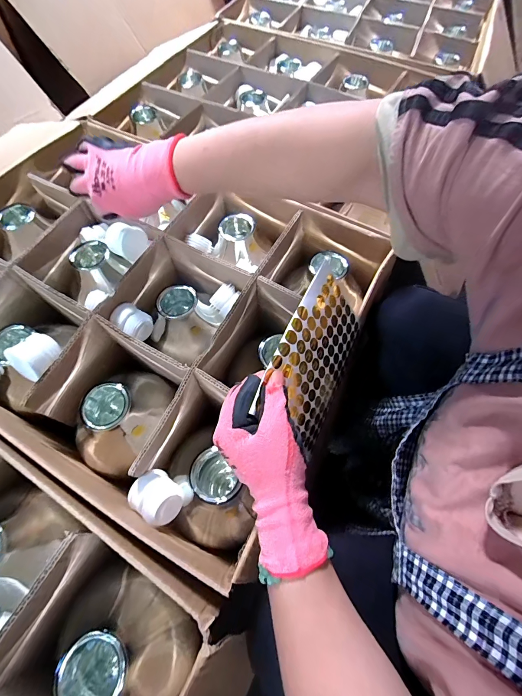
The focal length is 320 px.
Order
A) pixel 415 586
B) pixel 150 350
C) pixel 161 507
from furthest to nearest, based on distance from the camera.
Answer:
pixel 150 350 > pixel 161 507 > pixel 415 586

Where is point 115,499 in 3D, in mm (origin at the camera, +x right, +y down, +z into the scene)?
(-148, 155, 328)

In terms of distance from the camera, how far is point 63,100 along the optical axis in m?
0.790

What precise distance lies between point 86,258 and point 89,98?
0.574 m

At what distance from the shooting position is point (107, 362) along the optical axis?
41.8 centimetres

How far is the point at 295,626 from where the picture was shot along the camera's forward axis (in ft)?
0.733

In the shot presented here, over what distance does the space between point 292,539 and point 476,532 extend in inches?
5.35

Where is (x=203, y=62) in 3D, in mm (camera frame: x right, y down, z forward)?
(-120, -601, 675)

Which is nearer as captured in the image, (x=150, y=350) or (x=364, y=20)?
(x=150, y=350)

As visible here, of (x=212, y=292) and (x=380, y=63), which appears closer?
(x=212, y=292)

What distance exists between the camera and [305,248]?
0.506 meters

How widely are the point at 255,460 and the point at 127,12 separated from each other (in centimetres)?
112.2

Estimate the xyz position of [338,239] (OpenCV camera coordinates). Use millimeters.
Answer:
(114, -159, 469)

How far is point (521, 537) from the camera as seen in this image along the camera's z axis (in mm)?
219

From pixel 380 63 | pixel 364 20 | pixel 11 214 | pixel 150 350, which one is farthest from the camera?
pixel 364 20

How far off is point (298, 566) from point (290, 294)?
27.6cm

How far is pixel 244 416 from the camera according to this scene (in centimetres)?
25.6

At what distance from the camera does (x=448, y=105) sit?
211 millimetres

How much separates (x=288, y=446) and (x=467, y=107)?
24.6 centimetres

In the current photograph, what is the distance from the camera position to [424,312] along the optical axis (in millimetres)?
418

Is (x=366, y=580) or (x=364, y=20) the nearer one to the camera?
(x=366, y=580)

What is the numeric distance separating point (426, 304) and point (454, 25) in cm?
81.5

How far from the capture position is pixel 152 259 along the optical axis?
0.433m
